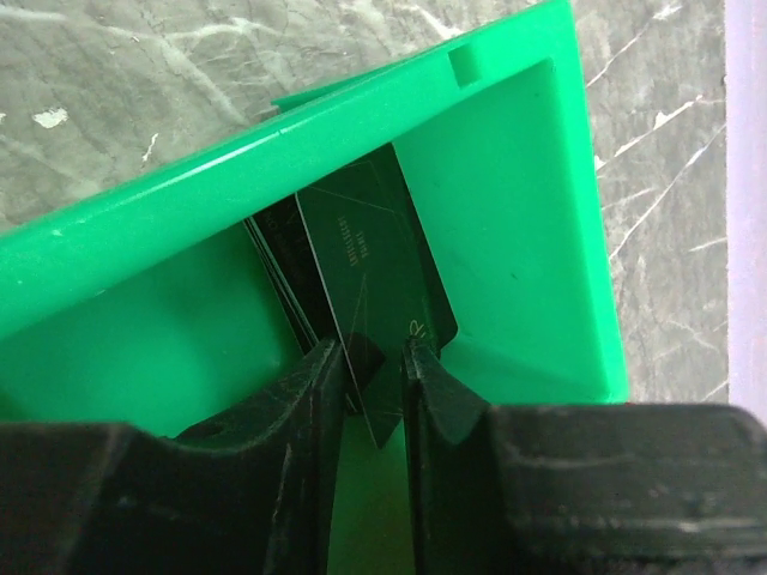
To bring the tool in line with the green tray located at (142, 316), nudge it left.
